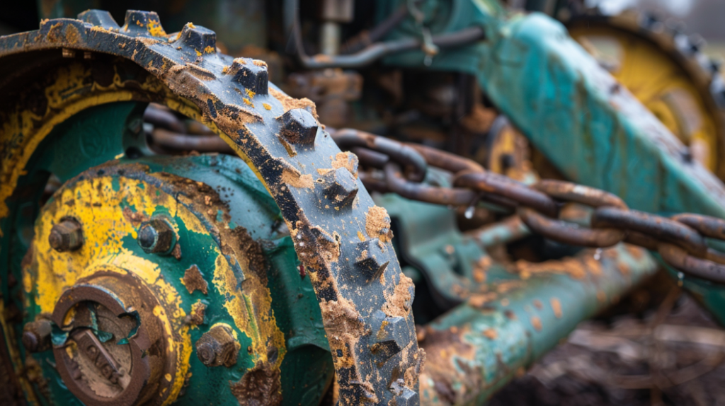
**Relative to the camera, is the green pipe nearer than the hex bolt seen at column 217, row 346? Reply YES or NO.**
NO

**Straight-line distance, the hex bolt seen at column 217, row 346 to the corroded steel link seen at column 651, row 227? Answer in a sentence.**
As the crow flies, the hex bolt seen at column 217, row 346 to the corroded steel link seen at column 651, row 227 is 20.6 in.

**Between the point at column 535, row 198 and the point at column 349, row 336, what's closest to the camera? Answer in a sentence.**
Of the point at column 535, row 198 and the point at column 349, row 336, nearest the camera position is the point at column 349, row 336.

**What's the spatial distance between the point at column 349, row 336 and the green pipe seen at column 522, row 320? Answer in a sentence.**
The vector from the point at column 349, row 336 to the green pipe seen at column 522, row 320 has a length of 24.0 in.

**Tell me the distance from the camera to the corroded steel link seen at column 651, row 227. Answer in a sentence.**
The scene depth at the corroded steel link seen at column 651, row 227 is 37.8 in.

**Given 24 in, is the point at column 619, row 159 nearer the camera than that? Reply YES or NO.**
NO

**distance camera the point at column 253, row 8
Answer in a sentence.**
From where the picture was taken, the point at column 253, row 8 is about 54.1 in away.

**Estimate the distance that separates the point at column 619, row 159 and the point at column 535, row 198. Answer in a sentence.**
The segment joining the point at column 619, row 159 and the point at column 535, row 198 has a length of 13.8 in.

